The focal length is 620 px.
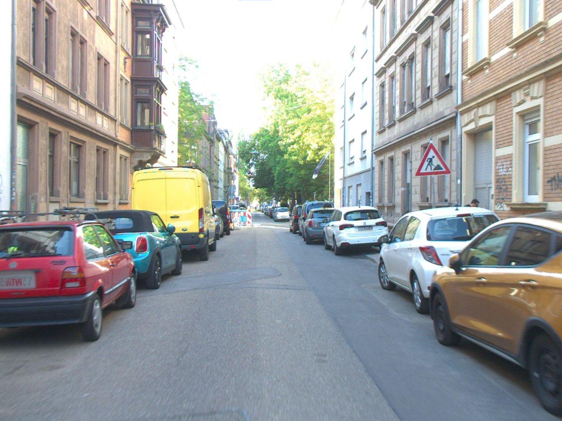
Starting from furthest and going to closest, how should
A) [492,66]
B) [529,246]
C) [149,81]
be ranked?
[149,81]
[492,66]
[529,246]

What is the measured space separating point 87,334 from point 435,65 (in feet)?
55.5

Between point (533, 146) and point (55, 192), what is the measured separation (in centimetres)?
1367

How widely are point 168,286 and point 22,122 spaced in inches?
288

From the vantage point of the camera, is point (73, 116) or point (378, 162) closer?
point (73, 116)

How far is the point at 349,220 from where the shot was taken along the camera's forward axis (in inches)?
778

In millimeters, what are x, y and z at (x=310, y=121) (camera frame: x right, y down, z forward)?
(2571, -7388, 53297)

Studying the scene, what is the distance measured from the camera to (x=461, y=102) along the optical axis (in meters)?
18.0

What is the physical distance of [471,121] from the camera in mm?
17280

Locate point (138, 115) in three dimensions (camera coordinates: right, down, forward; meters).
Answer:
(-7.32, -4.65, 31.62)

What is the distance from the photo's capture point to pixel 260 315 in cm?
856

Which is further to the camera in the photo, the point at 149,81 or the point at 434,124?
the point at 149,81

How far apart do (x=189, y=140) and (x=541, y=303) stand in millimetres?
53897

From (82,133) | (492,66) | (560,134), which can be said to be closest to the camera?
(560,134)

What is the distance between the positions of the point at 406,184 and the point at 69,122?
13.2m

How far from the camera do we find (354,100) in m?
38.9

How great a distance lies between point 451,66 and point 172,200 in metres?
9.43

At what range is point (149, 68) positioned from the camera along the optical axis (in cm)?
2976

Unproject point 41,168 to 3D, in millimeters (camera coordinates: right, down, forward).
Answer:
(-6732, -1128, 17275)

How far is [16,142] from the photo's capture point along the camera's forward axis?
50.3ft

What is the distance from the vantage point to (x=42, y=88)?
17229 millimetres

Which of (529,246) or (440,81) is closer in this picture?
(529,246)

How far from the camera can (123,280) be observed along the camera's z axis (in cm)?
847
